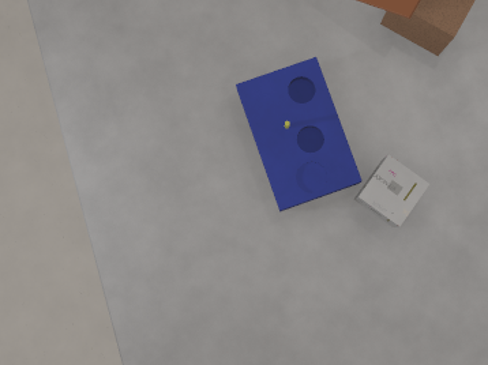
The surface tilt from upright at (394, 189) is 90 degrees.
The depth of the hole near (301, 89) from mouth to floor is 1.7 centimetres.
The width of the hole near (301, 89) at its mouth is 3.3 centimetres.
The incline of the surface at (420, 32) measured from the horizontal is 90 degrees.
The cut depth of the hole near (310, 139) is 1.5 centimetres.
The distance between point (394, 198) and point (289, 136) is 14.1 centimetres.
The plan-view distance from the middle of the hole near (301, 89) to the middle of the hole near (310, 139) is 6.0 centimetres.
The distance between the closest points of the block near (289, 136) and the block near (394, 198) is 0.6 centimetres.
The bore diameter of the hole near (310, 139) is 3.2 centimetres.
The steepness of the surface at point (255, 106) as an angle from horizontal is 0 degrees.
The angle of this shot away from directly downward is 5 degrees.
